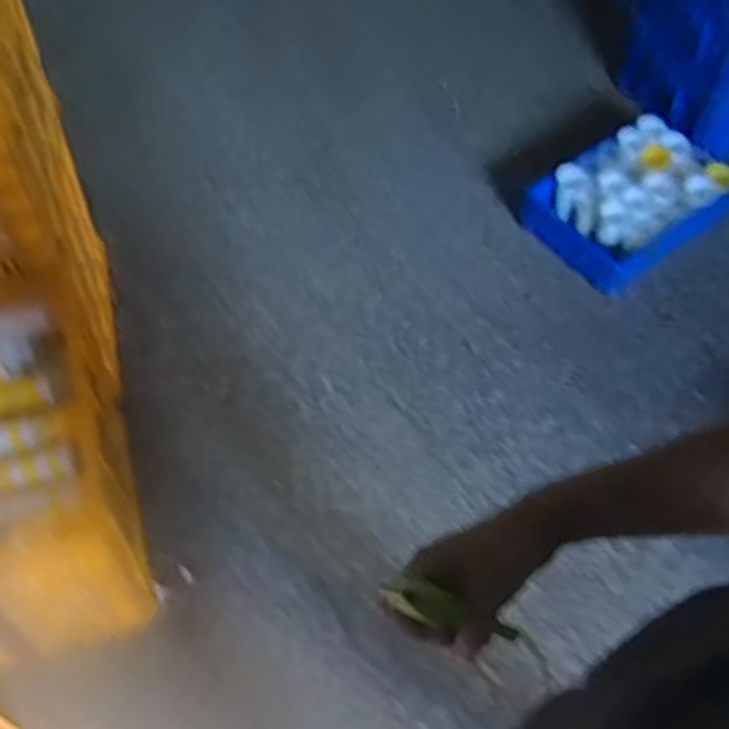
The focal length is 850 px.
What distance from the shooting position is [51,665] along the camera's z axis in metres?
1.233

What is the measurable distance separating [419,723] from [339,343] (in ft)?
2.375

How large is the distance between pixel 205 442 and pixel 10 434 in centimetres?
43.1

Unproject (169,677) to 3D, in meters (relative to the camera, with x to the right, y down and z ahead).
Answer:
(-0.302, 0.485, 1.277)

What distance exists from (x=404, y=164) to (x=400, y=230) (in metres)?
0.195

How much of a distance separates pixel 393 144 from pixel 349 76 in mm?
213

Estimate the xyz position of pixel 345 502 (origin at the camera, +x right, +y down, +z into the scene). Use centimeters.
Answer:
(-3.3, 24.1, 147.9)

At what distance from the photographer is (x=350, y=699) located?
4.300 ft

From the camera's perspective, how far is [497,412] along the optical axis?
5.341 feet

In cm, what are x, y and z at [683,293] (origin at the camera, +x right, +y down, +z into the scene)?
(62.0, -13.6, 172.6)

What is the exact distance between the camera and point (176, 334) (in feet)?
5.522

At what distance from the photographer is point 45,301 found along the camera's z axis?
4.473 ft

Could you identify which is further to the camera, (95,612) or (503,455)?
(503,455)

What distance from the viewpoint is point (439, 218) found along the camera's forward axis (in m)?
1.835

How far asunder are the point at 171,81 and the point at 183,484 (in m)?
0.937

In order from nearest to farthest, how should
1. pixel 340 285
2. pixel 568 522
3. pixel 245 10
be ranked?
pixel 568 522, pixel 340 285, pixel 245 10

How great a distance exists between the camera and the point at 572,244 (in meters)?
1.784

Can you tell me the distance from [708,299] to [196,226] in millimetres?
1038

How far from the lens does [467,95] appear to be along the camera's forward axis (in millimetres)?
2071

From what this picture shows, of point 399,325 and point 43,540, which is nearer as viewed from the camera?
point 43,540

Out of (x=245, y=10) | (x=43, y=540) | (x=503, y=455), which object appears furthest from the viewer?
(x=245, y=10)

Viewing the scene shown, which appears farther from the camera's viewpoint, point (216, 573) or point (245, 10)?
point (245, 10)

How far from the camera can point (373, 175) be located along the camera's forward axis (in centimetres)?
188.3
